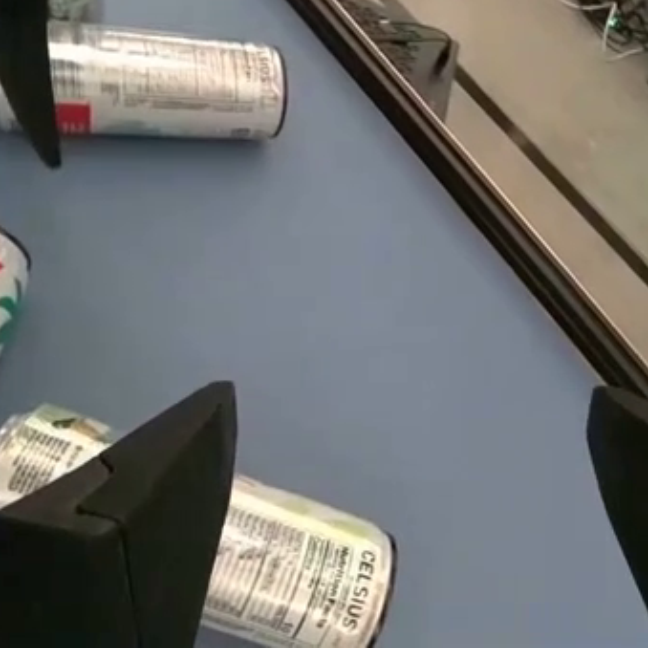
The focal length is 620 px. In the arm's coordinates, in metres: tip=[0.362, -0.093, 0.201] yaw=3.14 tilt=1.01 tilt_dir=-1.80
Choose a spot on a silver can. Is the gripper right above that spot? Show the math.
Silver can: pixel (245, 532)
Spot straight below the gripper: (266, 573)
Gap right in the image ~ -0.009 m
Gap up in the image ~ 0.013 m
Image right, in the arm's axes = (cos(yaw), sin(yaw)) = (cos(3.14), sin(3.14)) = (-1.000, 0.002)
Image up, in the arm's axes = (-sin(yaw), cos(yaw)) = (-0.002, -1.000)
Move = gap right * image right + gap up * image up = -0.009 * (-1.000, 0.002) + 0.013 * (-0.002, -1.000) = (0.009, -0.013) m
New position = tip + move = (0.362, -0.093) + (0.009, -0.013) = (0.371, -0.106) m
Length of the move = sqrt(0.009**2 + (-0.013)**2) = 0.016 m
Lined up (within 0.02 m)? 0.016 < 0.02, so yes
